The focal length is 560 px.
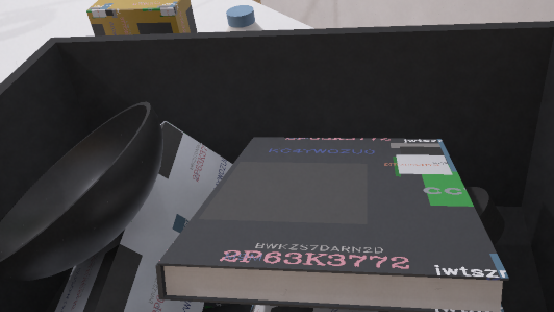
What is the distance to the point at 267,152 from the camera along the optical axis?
1.176 ft

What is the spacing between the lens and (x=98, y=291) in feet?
1.060

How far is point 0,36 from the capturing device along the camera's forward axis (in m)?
0.943

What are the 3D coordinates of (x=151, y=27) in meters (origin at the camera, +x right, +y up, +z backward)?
(-0.115, 0.117, -0.509)

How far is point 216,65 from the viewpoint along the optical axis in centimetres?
44.3

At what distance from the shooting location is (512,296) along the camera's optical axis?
407 millimetres

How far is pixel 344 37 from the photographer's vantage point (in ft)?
1.341

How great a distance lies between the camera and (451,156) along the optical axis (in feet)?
1.501

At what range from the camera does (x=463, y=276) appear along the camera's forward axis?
0.199 metres

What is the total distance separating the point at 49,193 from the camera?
0.390 metres

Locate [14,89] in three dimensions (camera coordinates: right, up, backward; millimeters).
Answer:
(-192, 49, -408)
